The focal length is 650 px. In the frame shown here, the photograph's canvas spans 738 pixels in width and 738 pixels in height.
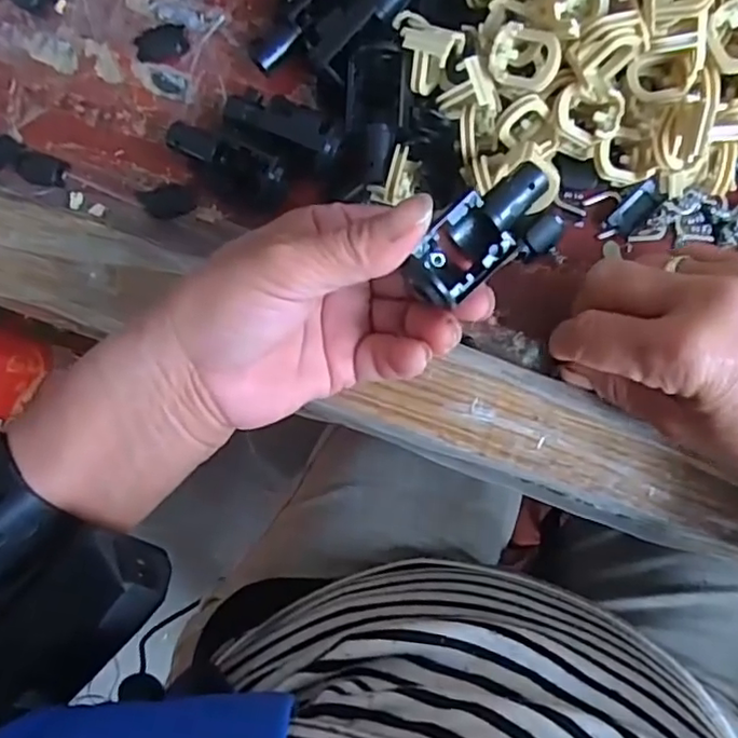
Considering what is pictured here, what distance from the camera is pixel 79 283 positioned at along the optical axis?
0.910ft

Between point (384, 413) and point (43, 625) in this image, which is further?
point (384, 413)

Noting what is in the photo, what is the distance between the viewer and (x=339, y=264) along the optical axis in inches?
7.86

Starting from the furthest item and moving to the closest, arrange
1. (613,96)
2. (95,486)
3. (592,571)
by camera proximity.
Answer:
(592,571), (613,96), (95,486)

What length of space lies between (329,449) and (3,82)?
0.25 meters

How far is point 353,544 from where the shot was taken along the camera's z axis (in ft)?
1.17

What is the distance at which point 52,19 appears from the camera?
11.78 inches

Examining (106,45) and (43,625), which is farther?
(106,45)

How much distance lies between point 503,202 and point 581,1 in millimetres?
106

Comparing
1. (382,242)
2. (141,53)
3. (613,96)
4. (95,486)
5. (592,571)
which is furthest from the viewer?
(592,571)

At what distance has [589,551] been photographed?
429 millimetres

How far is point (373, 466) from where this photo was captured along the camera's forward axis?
1.196 feet

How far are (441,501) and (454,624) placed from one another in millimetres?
100

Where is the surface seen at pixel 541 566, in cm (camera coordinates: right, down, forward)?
(11.8, 13.6, 44.5)

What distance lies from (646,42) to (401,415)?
17.0cm

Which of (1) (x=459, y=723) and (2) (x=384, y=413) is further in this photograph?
(2) (x=384, y=413)

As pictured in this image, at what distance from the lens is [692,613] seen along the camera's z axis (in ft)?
1.21

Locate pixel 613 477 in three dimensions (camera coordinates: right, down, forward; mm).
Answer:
(98, 44, 260)

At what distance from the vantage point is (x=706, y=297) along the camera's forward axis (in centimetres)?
20.9

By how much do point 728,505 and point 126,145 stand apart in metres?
0.30

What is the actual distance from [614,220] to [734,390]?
0.10m

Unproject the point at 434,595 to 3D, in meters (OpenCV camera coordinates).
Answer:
(0.030, 0.105, 0.301)

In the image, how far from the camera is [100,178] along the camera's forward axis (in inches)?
11.60
